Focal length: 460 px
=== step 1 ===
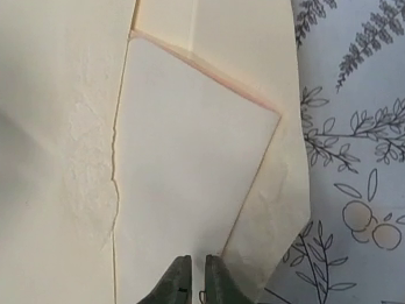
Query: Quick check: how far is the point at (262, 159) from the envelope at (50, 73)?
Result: About 3.9 inches
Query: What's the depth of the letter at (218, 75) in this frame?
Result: About 6.1 inches
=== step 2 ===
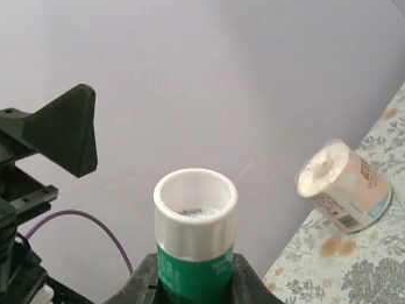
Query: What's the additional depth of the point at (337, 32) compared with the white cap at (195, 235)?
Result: About 33.0 inches
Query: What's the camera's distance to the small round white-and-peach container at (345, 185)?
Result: About 26.9 inches
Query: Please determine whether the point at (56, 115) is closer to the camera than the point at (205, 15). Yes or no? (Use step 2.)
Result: Yes
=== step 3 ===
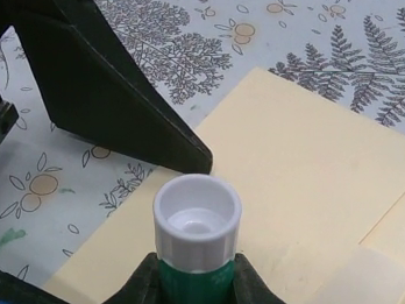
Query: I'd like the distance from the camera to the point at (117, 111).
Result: About 7.1 inches
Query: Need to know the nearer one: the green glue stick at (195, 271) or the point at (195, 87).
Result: The green glue stick at (195, 271)
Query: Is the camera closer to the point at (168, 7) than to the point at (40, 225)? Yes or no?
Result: No
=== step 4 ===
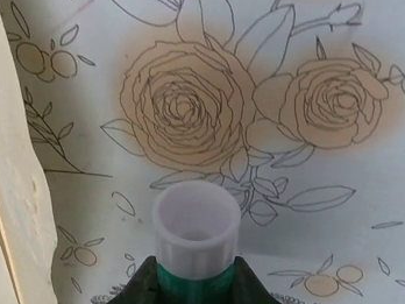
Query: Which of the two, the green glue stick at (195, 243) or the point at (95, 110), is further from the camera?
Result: The point at (95, 110)
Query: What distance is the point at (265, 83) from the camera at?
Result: About 5.0 inches
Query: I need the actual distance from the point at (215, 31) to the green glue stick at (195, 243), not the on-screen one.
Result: About 2.3 inches
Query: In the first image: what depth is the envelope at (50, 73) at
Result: About 7.6 inches
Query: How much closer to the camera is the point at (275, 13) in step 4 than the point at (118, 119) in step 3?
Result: 2.6 inches
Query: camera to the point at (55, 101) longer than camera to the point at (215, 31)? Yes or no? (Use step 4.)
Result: Yes
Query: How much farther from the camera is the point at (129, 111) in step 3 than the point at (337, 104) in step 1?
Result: 1.5 inches
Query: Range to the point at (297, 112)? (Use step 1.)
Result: About 5.7 inches
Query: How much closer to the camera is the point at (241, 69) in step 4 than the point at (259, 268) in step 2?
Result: 30.6 inches
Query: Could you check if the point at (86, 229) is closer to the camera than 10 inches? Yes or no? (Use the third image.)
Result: Yes
